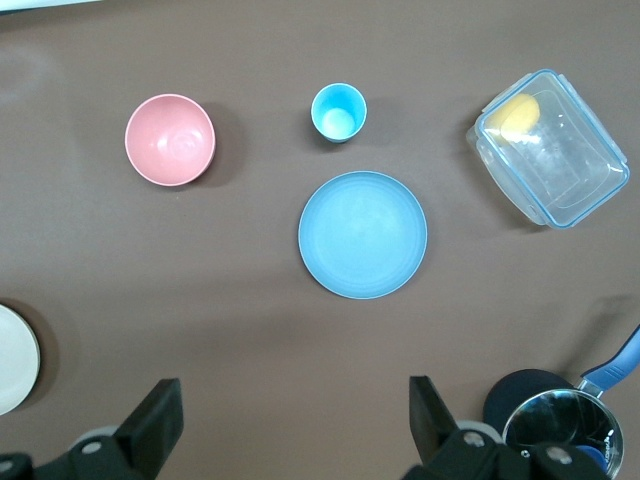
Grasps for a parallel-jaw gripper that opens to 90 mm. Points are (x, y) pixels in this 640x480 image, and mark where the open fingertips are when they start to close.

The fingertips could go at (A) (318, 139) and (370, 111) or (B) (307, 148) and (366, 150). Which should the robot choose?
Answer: A

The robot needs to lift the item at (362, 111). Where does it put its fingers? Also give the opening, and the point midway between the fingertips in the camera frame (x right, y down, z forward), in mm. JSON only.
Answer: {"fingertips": [[308, 114], [368, 115]], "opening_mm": 90, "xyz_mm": [24, -191, 584]}

